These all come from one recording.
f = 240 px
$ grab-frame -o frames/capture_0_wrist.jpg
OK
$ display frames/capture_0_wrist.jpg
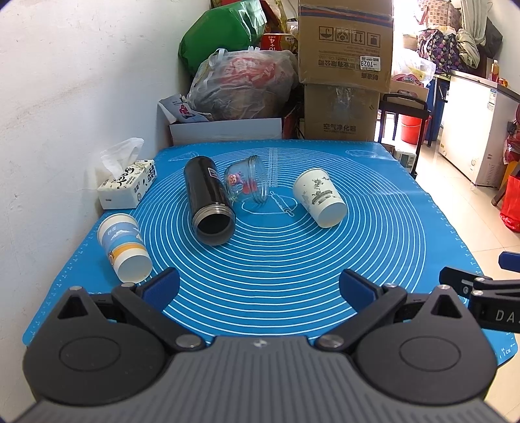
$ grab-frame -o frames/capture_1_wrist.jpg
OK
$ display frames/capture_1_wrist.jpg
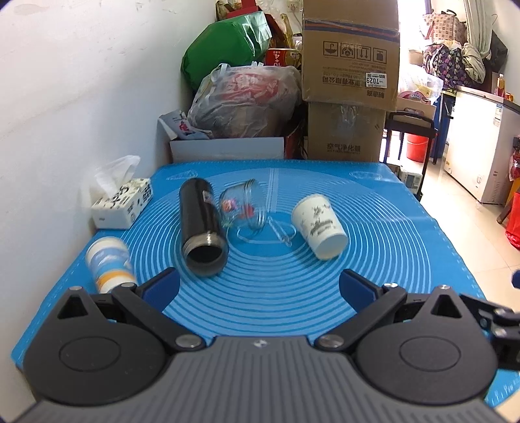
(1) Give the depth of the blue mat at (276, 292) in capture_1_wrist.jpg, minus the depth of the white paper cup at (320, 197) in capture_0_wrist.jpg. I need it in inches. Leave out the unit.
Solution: -2.1
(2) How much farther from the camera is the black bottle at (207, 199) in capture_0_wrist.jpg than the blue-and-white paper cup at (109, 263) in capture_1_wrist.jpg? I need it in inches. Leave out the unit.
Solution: 3.1
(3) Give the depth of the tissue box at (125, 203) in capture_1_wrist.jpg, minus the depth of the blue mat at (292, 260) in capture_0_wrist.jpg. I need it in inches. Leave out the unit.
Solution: 3.4
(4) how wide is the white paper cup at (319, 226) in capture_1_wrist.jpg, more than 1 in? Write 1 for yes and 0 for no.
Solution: 1
